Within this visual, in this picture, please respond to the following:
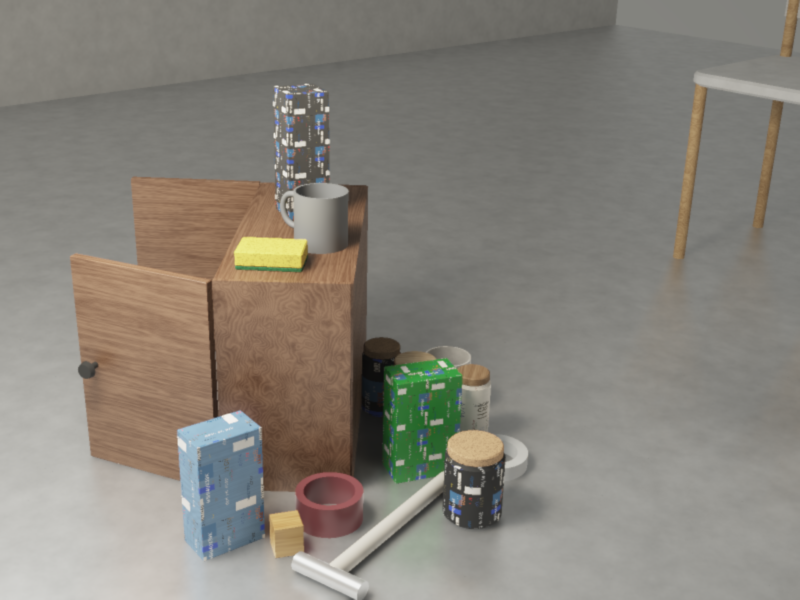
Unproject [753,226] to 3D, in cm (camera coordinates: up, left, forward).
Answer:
(20.0, -96.4, 286.1)

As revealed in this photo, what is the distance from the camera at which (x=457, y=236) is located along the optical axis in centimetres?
273.1

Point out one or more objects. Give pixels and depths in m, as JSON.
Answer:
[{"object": "box", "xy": [300, 138], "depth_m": 1.686}]

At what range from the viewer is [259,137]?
3.644 meters

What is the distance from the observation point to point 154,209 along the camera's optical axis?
1958mm

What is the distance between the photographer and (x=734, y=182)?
3260mm

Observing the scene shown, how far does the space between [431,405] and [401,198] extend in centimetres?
148.9

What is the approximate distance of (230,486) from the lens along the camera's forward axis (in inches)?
56.52

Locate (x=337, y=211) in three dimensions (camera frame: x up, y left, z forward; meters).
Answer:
(0.133, 0.094, 1.576)

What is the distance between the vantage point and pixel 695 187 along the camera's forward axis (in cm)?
319.9

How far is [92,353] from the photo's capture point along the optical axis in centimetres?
161.1

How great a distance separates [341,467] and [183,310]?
0.339m

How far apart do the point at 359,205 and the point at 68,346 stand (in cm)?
68.6

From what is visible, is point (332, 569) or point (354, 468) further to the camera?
point (354, 468)

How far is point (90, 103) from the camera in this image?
4075 millimetres

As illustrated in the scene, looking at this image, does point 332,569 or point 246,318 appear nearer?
point 332,569

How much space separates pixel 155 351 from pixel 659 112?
10.051 feet

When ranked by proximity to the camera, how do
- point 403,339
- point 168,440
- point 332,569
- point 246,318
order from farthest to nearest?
point 403,339
point 168,440
point 246,318
point 332,569
